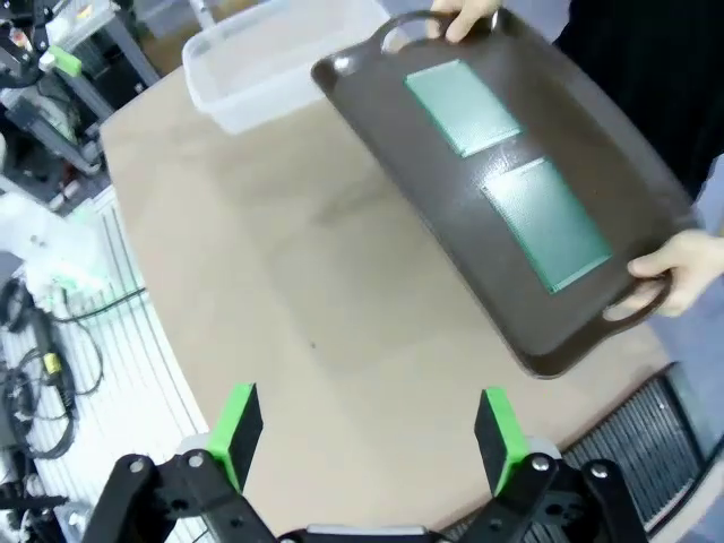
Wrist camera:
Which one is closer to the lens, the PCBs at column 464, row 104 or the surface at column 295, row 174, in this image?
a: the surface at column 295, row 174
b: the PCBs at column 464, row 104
b
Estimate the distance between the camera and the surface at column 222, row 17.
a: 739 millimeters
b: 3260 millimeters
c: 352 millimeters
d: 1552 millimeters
d
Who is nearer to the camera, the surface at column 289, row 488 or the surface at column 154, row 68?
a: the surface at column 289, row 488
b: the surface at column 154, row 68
a
